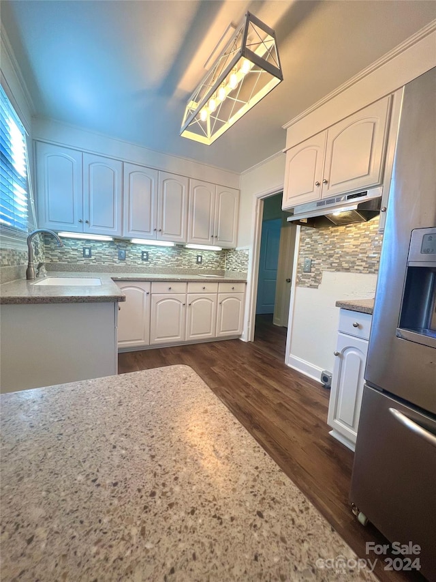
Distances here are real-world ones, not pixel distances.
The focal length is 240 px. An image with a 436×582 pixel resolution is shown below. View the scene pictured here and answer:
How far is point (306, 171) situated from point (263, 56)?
32.7 inches

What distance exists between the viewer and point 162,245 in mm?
3268

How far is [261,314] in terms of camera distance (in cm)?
540

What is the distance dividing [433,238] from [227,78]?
153 centimetres

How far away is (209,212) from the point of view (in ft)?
10.7

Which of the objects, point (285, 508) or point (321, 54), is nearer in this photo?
point (285, 508)

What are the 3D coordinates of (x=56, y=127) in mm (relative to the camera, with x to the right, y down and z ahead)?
(-1624, -1641, 2377)

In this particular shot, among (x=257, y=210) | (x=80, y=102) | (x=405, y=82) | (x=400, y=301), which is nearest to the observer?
(x=400, y=301)

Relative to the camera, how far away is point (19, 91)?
72.3 inches

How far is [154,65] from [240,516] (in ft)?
7.44

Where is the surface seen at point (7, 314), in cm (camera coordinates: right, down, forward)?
(-97, 11, 109)

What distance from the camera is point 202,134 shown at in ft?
8.01

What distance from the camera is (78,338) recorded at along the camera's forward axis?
123cm

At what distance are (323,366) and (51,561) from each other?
236 cm

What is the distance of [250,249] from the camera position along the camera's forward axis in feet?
10.6

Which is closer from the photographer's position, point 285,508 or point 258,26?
point 285,508

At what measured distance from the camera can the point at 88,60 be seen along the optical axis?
1588 mm

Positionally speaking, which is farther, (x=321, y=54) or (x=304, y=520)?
(x=321, y=54)

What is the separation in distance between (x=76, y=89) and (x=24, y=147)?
65 cm

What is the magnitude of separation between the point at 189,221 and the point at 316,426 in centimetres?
260

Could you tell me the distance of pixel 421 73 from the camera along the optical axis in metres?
1.39

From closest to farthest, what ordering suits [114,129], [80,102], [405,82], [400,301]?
[400,301] < [405,82] < [80,102] < [114,129]

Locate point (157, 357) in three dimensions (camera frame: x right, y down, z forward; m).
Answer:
(-0.67, 0.75, 2.65)
